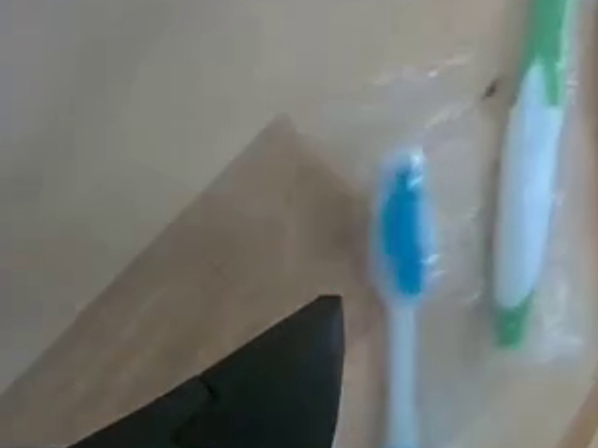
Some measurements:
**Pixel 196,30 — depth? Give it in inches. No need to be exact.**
5 inches

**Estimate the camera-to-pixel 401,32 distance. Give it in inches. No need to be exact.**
6 inches

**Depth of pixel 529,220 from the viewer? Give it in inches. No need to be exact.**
6 inches

